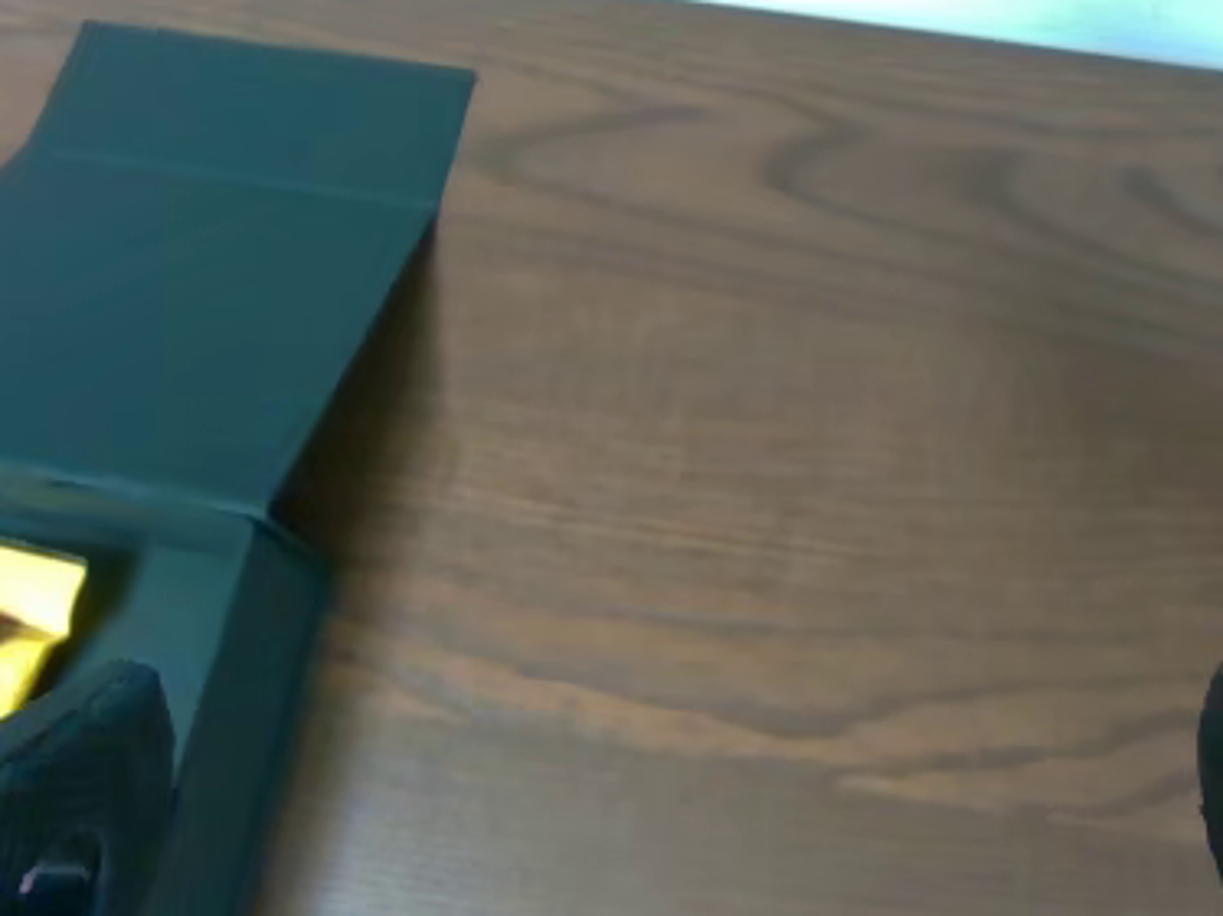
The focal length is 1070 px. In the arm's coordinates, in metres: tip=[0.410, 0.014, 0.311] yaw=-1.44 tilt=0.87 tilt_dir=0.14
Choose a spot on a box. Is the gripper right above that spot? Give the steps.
Box: pixel (60, 390)
Spot straight below the gripper: (678, 822)
Offset right in the picture: about -0.224 m
Offset up in the picture: about 0.139 m
Picture right, in the arm's axes = (cos(yaw), sin(yaw)) = (cos(-1.44), sin(-1.44)) = (0.130, -0.991)
Picture up, in the arm's axes = (-sin(yaw), cos(yaw)) = (0.991, 0.130)
Move = offset right * picture right + offset up * picture up = -0.224 * (0.130, -0.991) + 0.139 * (0.991, 0.130) = (0.109, 0.240) m
Target = tip + move = (0.410, 0.014) + (0.109, 0.240) = (0.519, 0.254) m
Length of the move = sqrt(0.109^2 + 0.240^2) = 0.264 m
Lined up (within 0.02 m)? 0.264 >= 0.02, so no
